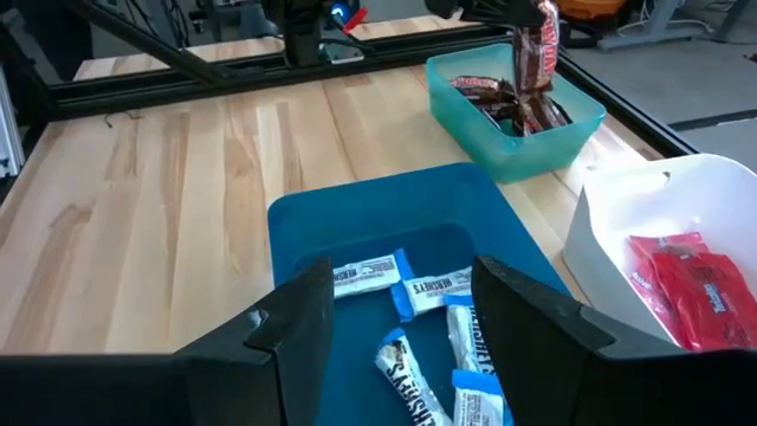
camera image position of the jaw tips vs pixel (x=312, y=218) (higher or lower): Lower
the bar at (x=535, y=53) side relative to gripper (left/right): Right
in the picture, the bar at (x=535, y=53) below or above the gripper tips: Above
